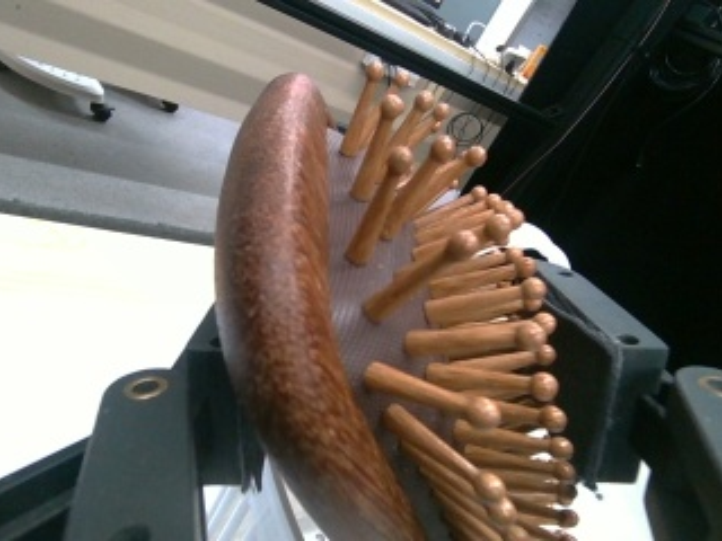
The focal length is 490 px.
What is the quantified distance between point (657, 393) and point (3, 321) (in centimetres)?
25.7

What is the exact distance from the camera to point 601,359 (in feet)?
0.264

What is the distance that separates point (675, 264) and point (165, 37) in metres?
1.341

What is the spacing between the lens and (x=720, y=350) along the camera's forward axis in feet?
3.668

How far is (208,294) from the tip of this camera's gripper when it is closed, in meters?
0.228

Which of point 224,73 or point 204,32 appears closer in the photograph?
point 204,32

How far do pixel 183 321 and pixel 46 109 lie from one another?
1615 mm

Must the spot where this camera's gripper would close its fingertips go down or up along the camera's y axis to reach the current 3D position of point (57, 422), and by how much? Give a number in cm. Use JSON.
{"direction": "down", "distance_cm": 5.5}

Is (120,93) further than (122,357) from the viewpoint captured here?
Yes

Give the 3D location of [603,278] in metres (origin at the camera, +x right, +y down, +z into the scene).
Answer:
(0.662, 0.022, 1.349)

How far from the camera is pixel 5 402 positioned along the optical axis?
193 millimetres

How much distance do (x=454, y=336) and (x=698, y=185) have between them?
1386mm

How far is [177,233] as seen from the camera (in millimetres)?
1352

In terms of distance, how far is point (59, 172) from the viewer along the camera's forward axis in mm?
1310

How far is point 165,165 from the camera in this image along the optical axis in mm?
1603

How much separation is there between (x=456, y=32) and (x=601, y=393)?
1.628 meters

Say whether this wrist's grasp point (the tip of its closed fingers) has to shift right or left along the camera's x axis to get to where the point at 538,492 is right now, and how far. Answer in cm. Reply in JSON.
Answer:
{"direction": "right", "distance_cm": 2.1}

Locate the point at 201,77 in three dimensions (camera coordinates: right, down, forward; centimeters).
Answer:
(-40.0, -48.5, 121.7)

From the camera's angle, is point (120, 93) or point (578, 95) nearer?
point (578, 95)

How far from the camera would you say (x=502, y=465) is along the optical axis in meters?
0.079

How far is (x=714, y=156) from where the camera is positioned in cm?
117.4

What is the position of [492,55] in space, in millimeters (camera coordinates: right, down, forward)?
(421, -689, 1570)

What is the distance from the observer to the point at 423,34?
4.286 ft

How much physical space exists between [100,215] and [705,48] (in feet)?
5.009

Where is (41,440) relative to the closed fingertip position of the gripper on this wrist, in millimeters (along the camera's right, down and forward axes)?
(-133, 60, 75)

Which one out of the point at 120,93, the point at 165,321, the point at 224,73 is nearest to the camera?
the point at 165,321

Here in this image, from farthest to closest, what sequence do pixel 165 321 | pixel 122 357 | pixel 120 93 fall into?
1. pixel 120 93
2. pixel 165 321
3. pixel 122 357
